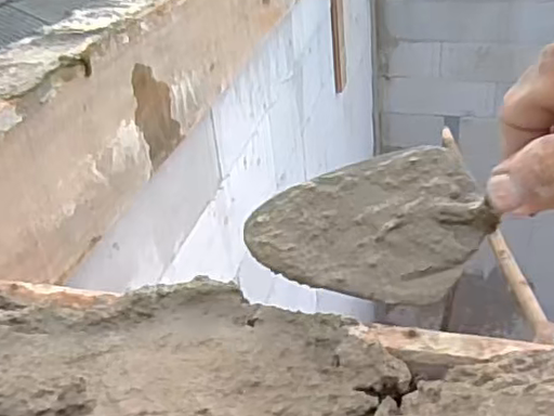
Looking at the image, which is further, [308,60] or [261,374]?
[308,60]

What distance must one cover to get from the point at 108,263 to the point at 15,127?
0.263 meters

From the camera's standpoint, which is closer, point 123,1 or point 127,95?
point 127,95

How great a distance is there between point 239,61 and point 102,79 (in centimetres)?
50.6

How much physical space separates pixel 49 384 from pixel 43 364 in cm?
1.8

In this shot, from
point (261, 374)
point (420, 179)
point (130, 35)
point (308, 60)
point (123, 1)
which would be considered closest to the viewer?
point (261, 374)

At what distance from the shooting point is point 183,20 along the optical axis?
954 millimetres

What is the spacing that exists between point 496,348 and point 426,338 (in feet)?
0.111

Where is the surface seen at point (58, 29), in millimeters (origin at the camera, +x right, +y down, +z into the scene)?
(-252, -210, 789)

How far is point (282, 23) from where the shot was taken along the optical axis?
154.9cm

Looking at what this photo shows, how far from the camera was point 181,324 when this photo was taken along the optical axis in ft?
1.151

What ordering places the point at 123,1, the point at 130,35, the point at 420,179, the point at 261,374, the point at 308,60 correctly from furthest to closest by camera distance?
the point at 308,60 > the point at 123,1 > the point at 130,35 > the point at 420,179 > the point at 261,374

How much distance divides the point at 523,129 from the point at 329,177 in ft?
0.425

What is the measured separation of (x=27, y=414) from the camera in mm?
294

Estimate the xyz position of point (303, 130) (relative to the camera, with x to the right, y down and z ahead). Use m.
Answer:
(0.077, -0.219, 1.842)

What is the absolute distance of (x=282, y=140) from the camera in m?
1.602

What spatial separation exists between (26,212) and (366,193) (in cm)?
39.3

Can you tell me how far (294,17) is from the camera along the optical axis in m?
1.648

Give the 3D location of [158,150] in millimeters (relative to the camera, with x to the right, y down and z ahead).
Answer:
(-155, -79, 899)

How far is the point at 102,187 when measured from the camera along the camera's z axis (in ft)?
2.483

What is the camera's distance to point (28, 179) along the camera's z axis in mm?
638

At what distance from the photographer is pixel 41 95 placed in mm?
646

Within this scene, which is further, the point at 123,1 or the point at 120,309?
the point at 123,1
